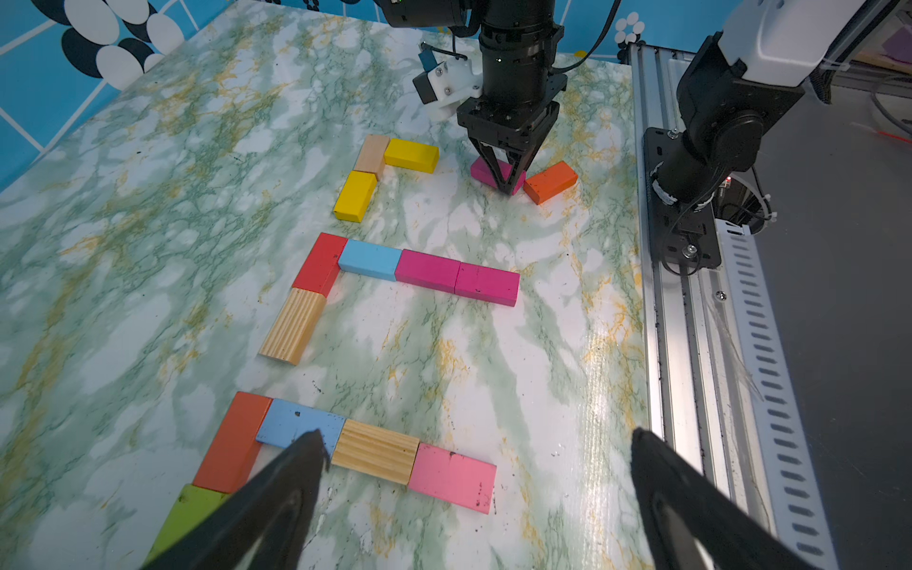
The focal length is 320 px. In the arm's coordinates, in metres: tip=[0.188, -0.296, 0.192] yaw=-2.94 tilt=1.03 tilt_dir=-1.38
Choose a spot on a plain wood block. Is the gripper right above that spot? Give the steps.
Plain wood block: at (375, 452)
Spot straight below the gripper: (464, 468)
Gap right in the image ≈ -0.066 m
Gap up in the image ≈ 0.009 m
Image right, in the arm's axes = (cos(yaw), sin(yaw)) = (cos(-2.94), sin(-2.94)) = (-0.980, -0.200)
Image up, in the arm's axes = (-sin(yaw), cos(yaw)) = (0.200, -0.980)
Move = gap right × image right + gap up × image up = -0.066 × (-0.980, -0.200) + 0.009 × (0.200, -0.980) = (0.066, 0.004) m
New position = tip + move = (0.188, -0.296) + (0.066, 0.004) = (0.254, -0.292) m
Length of the move = √(0.066² + 0.004²) = 0.066 m
Lined up (within 0.02 m)? 0.066 ≥ 0.02, so no
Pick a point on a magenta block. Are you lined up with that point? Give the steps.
Magenta block: at (451, 478)
Spot straight below the gripper: (464, 468)
Gap right in the image ≈ -0.009 m
Gap up in the image ≈ -0.005 m
Image right, in the arm's axes = (cos(yaw), sin(yaw)) = (cos(-2.94), sin(-2.94)) = (-0.980, -0.200)
Image up, in the arm's axes = (-sin(yaw), cos(yaw)) = (0.200, -0.980)
Move = gap right × image right + gap up × image up = -0.009 × (-0.980, -0.200) + (-0.005) × (0.200, -0.980) = (0.008, 0.007) m
New position = tip + move = (0.188, -0.296) + (0.008, 0.007) = (0.196, -0.289) m
Length of the move = √(0.008² + 0.007²) = 0.011 m
Lined up (within 0.02 m)? 0.011 < 0.02, so yes
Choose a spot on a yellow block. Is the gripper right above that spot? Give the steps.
Yellow block: at (406, 155)
Spot straight below the gripper: (464, 468)
Gap right in the image ≈ -0.073 m
Gap up in the image ≈ 0.306 m
Image right, in the arm's axes = (cos(yaw), sin(yaw)) = (cos(-2.94), sin(-2.94)) = (-0.980, -0.200)
Image up, in the arm's axes = (-sin(yaw), cos(yaw)) = (0.200, -0.980)
Move = gap right × image right + gap up × image up = -0.073 × (-0.980, -0.200) + 0.306 × (0.200, -0.980) = (0.133, -0.285) m
New position = tip + move = (0.188, -0.296) + (0.133, -0.285) = (0.321, -0.581) m
Length of the move = √(0.133² + (-0.285)²) = 0.315 m
Lined up (within 0.02 m)? 0.315 ≥ 0.02, so no
